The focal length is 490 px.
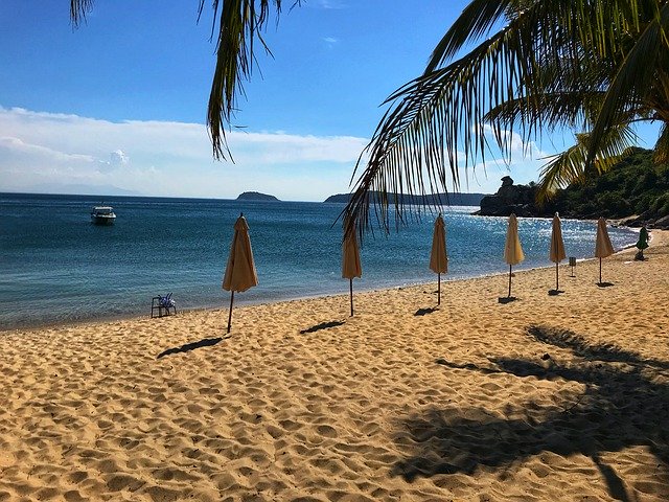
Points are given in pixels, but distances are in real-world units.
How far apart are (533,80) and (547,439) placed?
9.50ft

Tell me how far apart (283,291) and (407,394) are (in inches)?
589

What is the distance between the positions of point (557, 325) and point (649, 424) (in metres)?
4.69

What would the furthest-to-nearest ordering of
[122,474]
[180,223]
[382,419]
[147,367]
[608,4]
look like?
[180,223]
[147,367]
[382,419]
[122,474]
[608,4]

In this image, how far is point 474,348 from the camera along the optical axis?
743cm

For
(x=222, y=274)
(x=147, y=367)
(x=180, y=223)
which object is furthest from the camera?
(x=180, y=223)

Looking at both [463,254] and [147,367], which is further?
[463,254]

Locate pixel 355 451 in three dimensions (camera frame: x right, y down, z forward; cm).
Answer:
(17, 163, 400)

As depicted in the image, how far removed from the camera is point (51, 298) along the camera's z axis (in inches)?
690

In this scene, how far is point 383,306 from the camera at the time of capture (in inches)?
524

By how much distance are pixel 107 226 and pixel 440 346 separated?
2494 inches

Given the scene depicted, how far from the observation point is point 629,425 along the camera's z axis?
4281 millimetres

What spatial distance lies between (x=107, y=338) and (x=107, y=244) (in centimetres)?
3606

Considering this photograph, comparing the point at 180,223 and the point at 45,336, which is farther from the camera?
the point at 180,223

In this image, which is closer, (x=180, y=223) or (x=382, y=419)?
(x=382, y=419)

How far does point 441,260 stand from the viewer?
41.1 ft

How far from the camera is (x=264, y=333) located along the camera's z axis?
8.84m

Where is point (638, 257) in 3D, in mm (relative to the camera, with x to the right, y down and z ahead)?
(13881, 311, 22531)

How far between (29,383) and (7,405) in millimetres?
836

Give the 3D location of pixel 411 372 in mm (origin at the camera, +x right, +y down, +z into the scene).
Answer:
(963, 1527, 6180)

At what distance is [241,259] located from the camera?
9.11 metres

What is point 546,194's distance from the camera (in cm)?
770

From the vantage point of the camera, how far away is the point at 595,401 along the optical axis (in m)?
4.89
